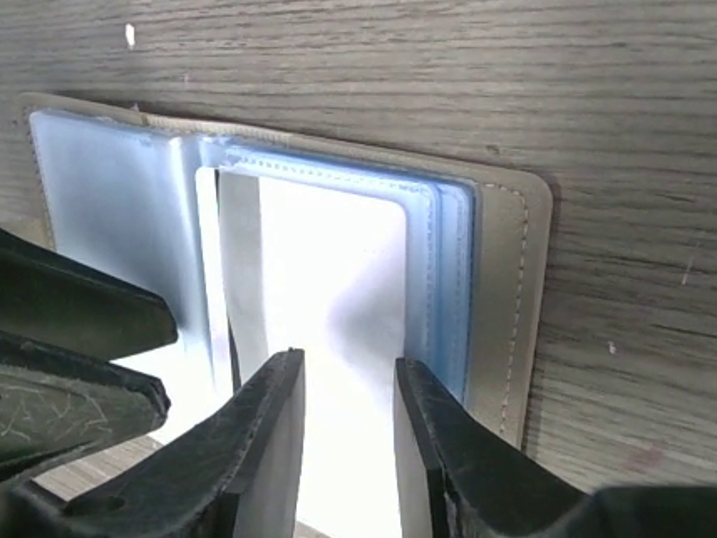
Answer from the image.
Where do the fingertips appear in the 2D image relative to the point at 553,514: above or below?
above
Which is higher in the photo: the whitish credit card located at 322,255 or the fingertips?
the whitish credit card located at 322,255
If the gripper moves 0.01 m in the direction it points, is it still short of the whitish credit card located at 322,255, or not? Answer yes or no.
yes
